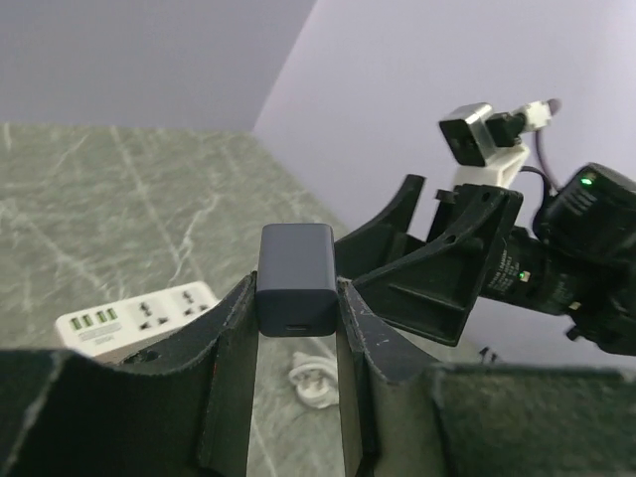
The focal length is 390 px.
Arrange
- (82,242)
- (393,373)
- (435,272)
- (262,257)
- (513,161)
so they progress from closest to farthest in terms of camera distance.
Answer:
(393,373)
(262,257)
(435,272)
(513,161)
(82,242)

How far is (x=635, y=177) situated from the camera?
22.51 inches

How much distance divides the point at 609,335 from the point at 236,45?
0.714 metres

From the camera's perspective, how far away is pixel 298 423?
1.375 ft

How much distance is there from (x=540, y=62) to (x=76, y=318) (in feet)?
2.350

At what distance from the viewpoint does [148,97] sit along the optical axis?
0.662m

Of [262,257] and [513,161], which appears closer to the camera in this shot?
[262,257]

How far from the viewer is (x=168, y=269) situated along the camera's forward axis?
48.2cm

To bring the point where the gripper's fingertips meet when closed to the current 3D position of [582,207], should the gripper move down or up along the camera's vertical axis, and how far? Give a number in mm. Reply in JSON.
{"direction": "up", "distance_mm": 40}

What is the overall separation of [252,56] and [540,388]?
2.757 ft

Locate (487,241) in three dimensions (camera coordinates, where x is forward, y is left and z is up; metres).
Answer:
(0.233, -0.103, -0.001)

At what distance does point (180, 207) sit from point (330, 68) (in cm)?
44.0

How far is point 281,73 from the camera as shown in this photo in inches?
34.01

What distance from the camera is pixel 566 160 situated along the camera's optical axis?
2.014 feet

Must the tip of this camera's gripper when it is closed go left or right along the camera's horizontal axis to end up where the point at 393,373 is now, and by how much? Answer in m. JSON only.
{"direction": "right", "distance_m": 0.019}

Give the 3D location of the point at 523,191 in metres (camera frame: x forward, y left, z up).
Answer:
(0.655, -0.350, 0.084)

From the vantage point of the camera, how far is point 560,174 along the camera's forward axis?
62.2 centimetres

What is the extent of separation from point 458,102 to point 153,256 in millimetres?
559

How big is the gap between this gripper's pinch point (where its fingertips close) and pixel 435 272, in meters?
0.121

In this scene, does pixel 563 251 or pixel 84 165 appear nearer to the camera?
pixel 563 251

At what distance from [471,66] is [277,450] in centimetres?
65.0

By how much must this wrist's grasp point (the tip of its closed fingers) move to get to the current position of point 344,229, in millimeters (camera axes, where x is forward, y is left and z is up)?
(667, -64, 43)

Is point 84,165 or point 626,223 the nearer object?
point 626,223

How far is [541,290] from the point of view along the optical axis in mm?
288

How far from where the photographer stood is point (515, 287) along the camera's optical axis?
28.4 cm

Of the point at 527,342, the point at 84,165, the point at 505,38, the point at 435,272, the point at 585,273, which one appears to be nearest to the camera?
the point at 435,272

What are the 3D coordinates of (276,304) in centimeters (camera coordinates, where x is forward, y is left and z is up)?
(13.0, 1.3, -2.1)
